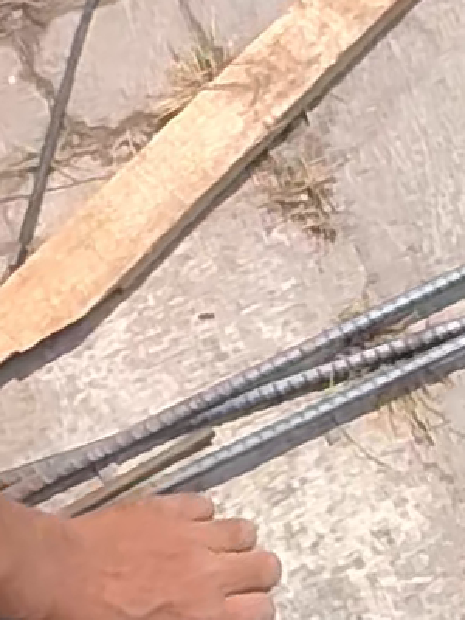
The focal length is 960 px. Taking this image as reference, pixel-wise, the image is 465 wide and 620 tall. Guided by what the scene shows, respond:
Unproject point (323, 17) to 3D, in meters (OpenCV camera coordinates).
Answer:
(0.066, -0.212, 0.691)

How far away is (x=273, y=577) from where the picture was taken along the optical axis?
21.71 inches

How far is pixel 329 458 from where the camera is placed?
0.618 m

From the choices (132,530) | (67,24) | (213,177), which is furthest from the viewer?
(67,24)

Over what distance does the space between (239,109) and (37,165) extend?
5.87 inches

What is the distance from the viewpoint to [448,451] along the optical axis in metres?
0.621

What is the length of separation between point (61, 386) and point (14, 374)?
0.032 metres

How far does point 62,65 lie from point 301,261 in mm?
233

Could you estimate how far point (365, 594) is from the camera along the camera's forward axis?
59.3cm

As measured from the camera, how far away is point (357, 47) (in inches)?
27.89

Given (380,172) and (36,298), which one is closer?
(36,298)

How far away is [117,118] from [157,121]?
0.101 feet

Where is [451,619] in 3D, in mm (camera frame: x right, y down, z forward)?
(134, 189, 589)

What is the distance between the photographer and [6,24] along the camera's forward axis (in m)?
0.726

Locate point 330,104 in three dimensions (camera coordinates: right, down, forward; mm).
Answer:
(73, -152, 707)

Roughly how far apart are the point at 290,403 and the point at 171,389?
0.079 metres

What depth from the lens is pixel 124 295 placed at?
65.3 cm

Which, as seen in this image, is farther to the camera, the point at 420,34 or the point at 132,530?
the point at 420,34

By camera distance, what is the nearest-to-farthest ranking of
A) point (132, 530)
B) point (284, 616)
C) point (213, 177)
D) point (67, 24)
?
point (132, 530)
point (284, 616)
point (213, 177)
point (67, 24)

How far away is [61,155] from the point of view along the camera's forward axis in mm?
688

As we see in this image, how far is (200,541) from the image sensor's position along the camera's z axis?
0.533m

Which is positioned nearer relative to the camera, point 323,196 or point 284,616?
point 284,616

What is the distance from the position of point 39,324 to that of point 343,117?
10.58 inches
